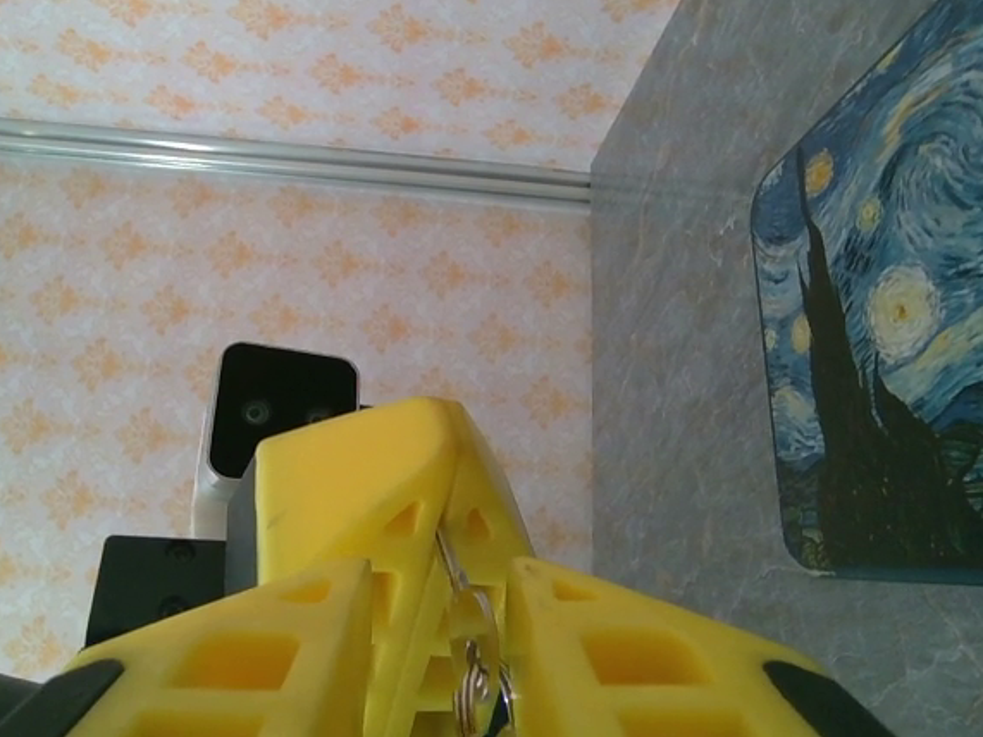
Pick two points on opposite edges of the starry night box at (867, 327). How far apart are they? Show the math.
True span ~ 12.9 cm
Edge pixels: (867, 74), (867, 575)
Apparent span = 575 - 74 = 501 px
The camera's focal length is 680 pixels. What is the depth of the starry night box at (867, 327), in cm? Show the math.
Depth = focal length * true span / apparent span = 680 * 12.9 / 501 = 17.5 cm
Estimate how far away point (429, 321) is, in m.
0.77
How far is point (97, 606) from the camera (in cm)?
14.1
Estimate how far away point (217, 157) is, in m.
0.78
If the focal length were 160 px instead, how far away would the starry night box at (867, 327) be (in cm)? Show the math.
Depth = focal length * true span / apparent span = 160 * 12.9 / 501 = 4.1 cm
